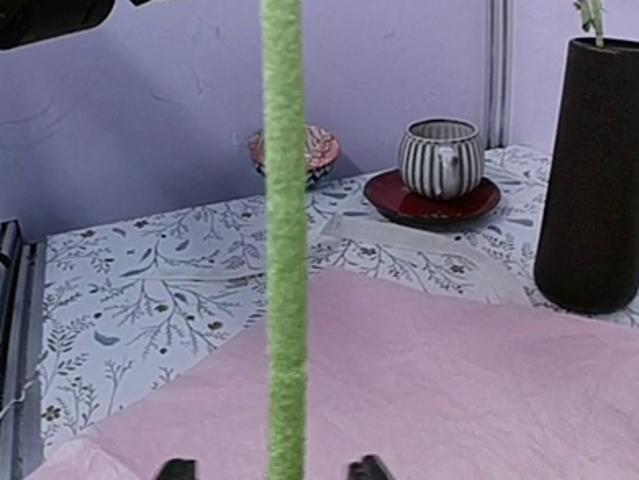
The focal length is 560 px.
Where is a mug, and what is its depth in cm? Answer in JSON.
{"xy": [443, 153], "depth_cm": 56.9}
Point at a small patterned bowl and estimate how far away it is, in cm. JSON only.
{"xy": [321, 144], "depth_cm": 71.4}
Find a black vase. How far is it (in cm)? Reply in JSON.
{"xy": [592, 251], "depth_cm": 37.8}
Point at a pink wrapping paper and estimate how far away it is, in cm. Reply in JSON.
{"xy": [548, 439], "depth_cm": 28.4}
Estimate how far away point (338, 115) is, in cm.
77.2
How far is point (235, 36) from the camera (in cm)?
69.0
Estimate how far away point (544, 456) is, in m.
0.273
